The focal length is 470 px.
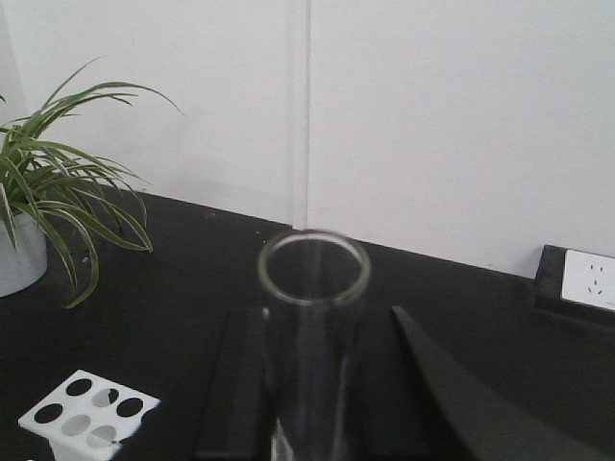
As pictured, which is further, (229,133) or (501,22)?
(229,133)

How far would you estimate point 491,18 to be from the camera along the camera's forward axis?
0.688 meters

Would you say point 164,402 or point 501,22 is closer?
point 164,402

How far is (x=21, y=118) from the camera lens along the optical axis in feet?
3.760

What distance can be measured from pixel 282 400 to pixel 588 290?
0.751m

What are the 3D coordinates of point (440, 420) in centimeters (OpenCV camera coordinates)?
(2.0, 3.1, 7.3)

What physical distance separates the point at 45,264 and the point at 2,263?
8.7 centimetres

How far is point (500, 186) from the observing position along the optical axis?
773mm

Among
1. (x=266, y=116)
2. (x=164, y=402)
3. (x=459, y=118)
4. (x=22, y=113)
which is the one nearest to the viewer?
(x=164, y=402)

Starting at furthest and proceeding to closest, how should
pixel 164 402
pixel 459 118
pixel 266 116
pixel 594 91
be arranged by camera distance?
1. pixel 266 116
2. pixel 459 118
3. pixel 594 91
4. pixel 164 402

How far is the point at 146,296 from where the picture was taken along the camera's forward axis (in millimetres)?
740

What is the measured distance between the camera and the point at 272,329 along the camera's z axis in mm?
92

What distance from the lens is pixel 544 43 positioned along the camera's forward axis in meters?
0.674

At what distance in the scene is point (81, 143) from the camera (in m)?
1.124

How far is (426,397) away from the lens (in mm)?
81

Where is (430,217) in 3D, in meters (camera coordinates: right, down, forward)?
(0.216, 0.003, 0.843)

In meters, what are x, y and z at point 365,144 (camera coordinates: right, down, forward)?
(0.102, -0.126, 0.838)

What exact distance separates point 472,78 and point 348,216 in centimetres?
32.8

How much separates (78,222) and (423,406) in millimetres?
716

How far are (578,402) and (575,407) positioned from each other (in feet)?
0.039

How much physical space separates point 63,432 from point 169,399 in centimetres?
40.2

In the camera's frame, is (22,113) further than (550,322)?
Yes

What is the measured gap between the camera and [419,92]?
2.514 ft
